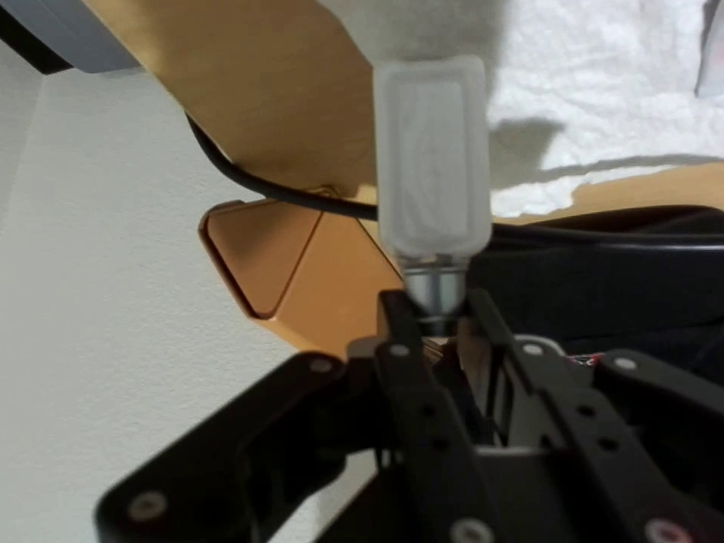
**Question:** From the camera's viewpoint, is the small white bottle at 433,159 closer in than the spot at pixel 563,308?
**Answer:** yes

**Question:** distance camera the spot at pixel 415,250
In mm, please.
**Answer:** Maybe 154 mm.

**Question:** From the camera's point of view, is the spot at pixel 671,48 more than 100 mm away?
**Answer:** yes

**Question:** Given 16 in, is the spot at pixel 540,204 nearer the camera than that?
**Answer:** yes

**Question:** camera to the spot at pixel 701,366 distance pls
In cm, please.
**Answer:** About 33.4 cm from the camera.

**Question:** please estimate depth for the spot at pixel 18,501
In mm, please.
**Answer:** Estimated at 790 mm.

